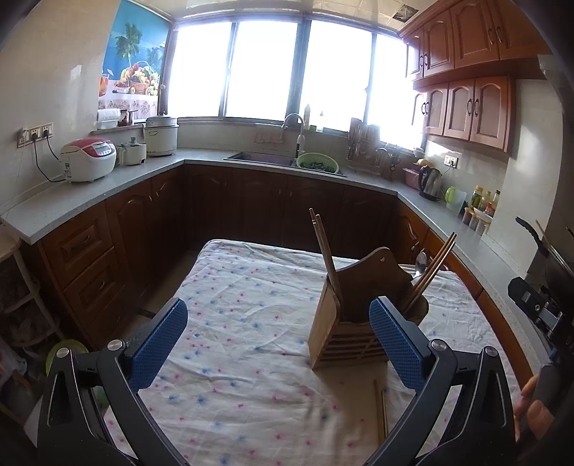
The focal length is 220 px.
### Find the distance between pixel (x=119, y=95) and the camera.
45.5 inches

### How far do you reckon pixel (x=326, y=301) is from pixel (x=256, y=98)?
79.5 inches

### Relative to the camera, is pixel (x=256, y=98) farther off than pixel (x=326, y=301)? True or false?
true

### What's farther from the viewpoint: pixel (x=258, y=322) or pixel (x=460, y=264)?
pixel (x=460, y=264)

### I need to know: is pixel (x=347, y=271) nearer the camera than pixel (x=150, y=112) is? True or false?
true

